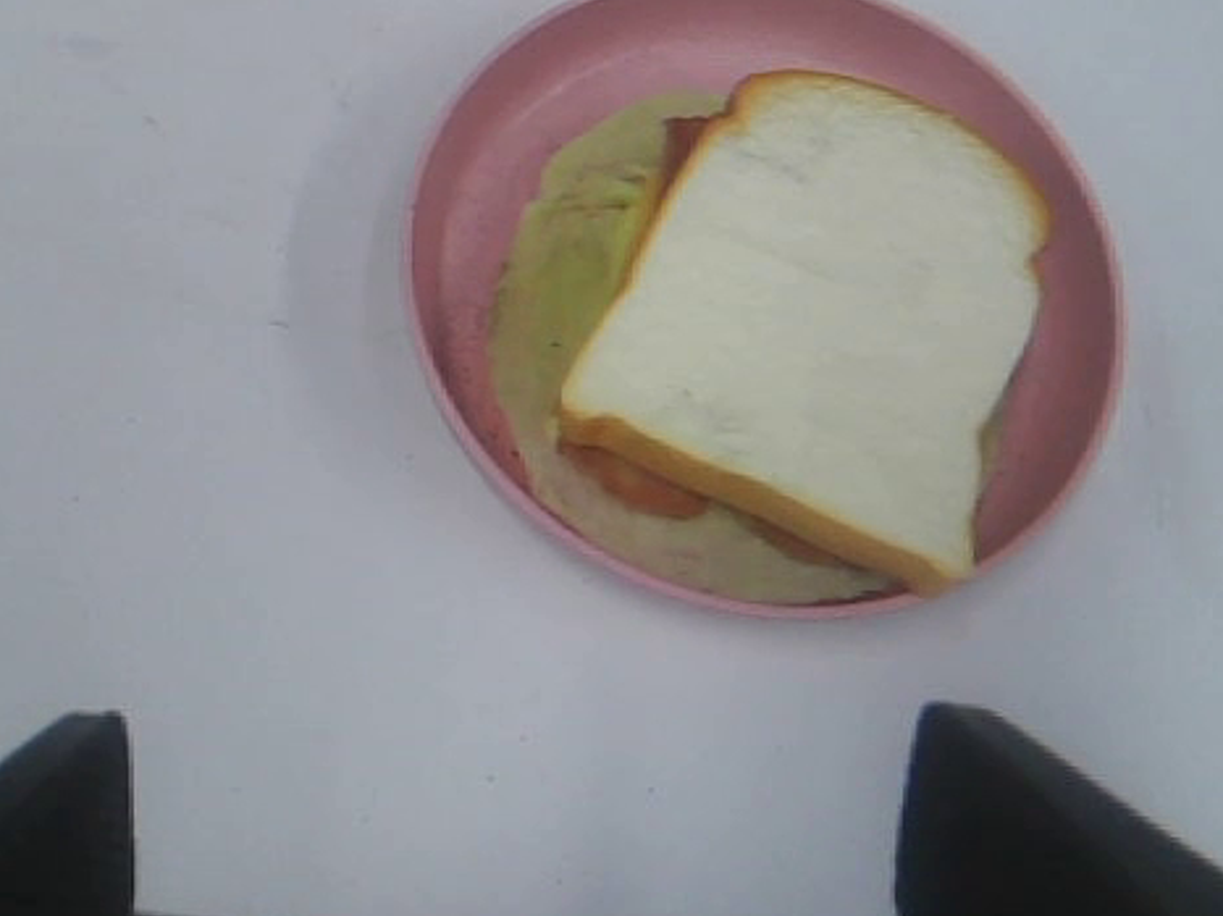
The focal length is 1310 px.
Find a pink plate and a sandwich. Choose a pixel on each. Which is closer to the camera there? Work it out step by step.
Pink plate: pixel (468, 279), depth ≈ 39.1 cm
Sandwich: pixel (812, 318), depth ≈ 34.4 cm
Compare the depths: 34.4 < 39.1
Answer: sandwich
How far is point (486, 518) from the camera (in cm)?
37.2
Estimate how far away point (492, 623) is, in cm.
36.1
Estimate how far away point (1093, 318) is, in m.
0.38
